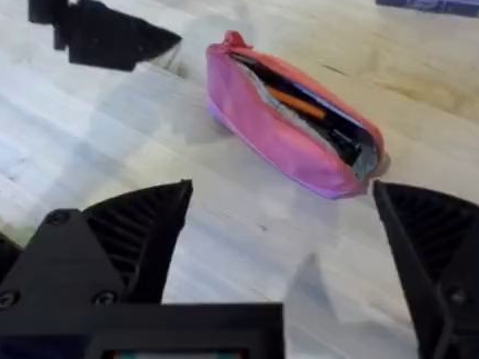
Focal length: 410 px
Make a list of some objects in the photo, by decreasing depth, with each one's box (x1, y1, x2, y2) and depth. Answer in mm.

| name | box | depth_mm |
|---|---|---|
| orange pen | [267, 86, 326, 120] | 411 |
| pink pencil case | [207, 31, 385, 198] | 407 |

